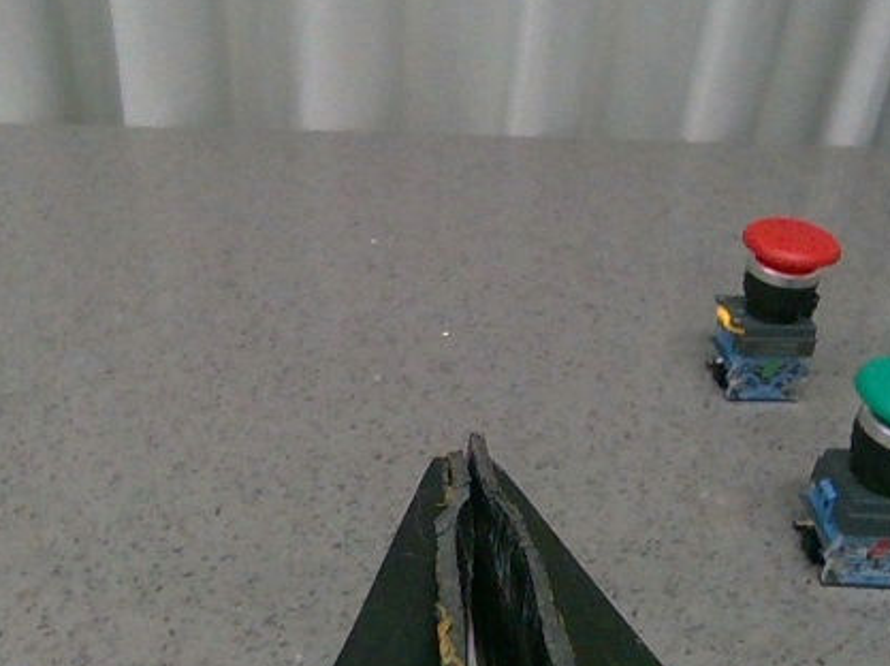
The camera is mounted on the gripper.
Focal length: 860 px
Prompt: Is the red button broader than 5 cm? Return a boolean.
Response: false

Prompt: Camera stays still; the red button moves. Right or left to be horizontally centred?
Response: left

